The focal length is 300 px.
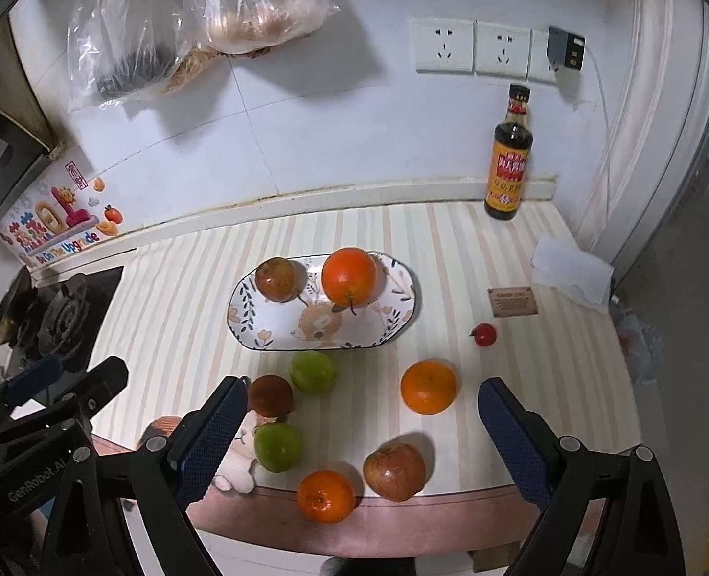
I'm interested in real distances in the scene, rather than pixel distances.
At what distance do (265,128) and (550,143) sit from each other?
497mm

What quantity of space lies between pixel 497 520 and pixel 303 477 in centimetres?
23.7

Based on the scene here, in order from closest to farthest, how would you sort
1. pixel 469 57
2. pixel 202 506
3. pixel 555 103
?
pixel 202 506 → pixel 469 57 → pixel 555 103

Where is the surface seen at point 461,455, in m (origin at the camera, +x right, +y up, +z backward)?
(0.123, -0.193, -0.295)

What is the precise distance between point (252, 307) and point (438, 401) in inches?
11.94

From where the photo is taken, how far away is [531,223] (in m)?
0.479

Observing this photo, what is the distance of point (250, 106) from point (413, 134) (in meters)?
0.266

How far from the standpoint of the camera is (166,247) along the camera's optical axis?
1.958ft

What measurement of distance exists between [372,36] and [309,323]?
418 mm

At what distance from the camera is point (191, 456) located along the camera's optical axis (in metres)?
0.065

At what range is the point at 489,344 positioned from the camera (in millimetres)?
355

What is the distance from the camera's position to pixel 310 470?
1.020 feet

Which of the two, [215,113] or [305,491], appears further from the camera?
[215,113]

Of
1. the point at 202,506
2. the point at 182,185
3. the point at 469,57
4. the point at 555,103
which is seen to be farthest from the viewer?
the point at 182,185

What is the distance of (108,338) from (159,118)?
44.7 cm

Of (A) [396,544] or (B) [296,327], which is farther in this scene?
(B) [296,327]

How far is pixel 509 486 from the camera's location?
0.260m

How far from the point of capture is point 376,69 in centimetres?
35.0

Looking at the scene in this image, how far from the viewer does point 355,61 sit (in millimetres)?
339

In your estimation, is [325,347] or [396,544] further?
[325,347]

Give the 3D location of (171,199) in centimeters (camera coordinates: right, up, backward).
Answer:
(-38.9, 19.0, -53.8)

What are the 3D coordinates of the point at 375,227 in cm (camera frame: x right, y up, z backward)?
(3.6, 10.6, -52.1)

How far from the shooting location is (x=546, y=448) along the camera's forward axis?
0.204 feet
